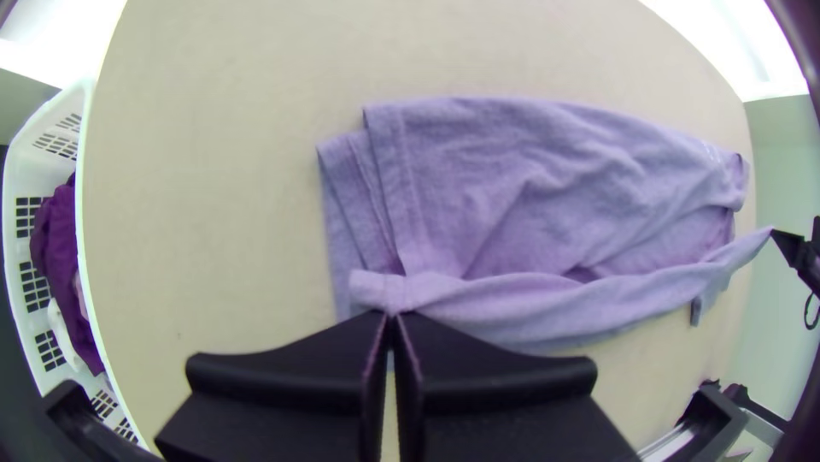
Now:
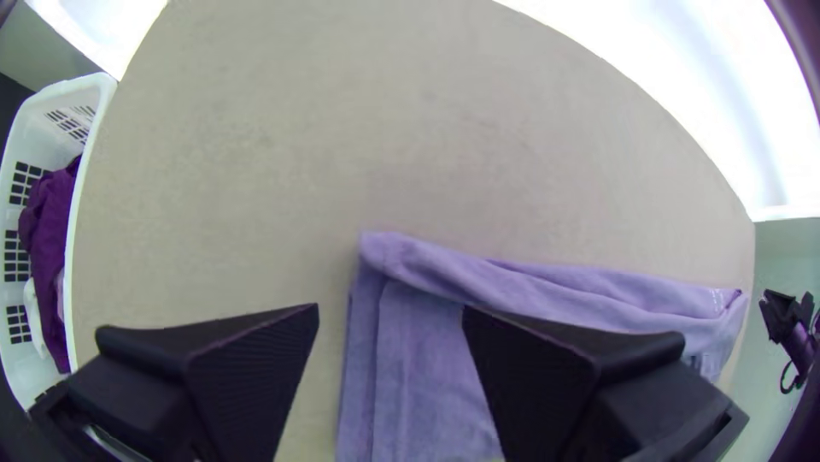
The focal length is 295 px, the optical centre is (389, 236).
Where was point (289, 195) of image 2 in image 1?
[255, 90]
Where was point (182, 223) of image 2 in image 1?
[171, 145]
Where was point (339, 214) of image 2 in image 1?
[298, 90]
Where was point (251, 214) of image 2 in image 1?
[227, 114]
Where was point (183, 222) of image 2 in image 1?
[172, 144]
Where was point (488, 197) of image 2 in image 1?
[426, 50]
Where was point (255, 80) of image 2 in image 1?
[214, 23]
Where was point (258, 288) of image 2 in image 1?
[241, 171]
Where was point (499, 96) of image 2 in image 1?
out of view
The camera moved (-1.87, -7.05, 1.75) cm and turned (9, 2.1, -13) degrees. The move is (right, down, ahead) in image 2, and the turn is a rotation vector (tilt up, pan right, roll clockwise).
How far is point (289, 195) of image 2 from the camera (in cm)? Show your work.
Match in image 1: (255, 90)
Lens distortion: too large to triangulate
Depth ≈ 17.1 cm
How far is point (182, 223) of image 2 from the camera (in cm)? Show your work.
Match in image 1: (171, 145)
Lens distortion: too large to triangulate
Depth ≈ 16.2 cm
